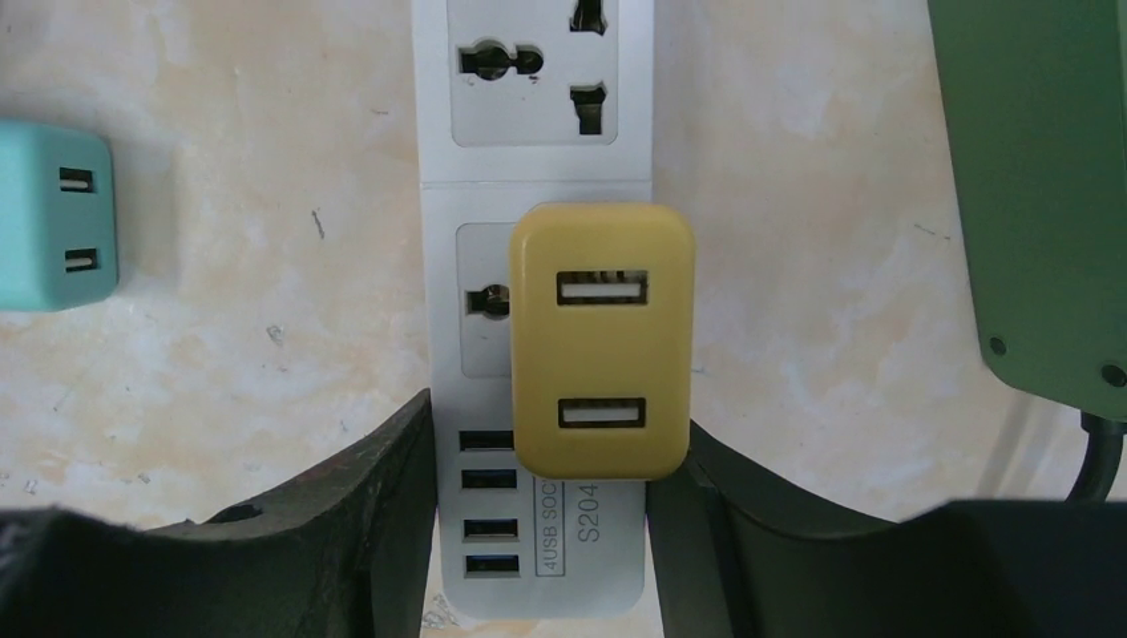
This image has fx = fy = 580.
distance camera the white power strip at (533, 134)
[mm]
118 millimetres, roughly.

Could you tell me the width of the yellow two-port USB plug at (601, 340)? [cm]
Somewhere near 2.7 centimetres.

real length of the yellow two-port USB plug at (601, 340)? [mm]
Best guess, 43 millimetres.

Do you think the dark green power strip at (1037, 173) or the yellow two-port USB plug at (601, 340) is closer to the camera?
The yellow two-port USB plug is nearer the lens.

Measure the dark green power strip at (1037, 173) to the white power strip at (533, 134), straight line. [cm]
approx 12.2 centimetres

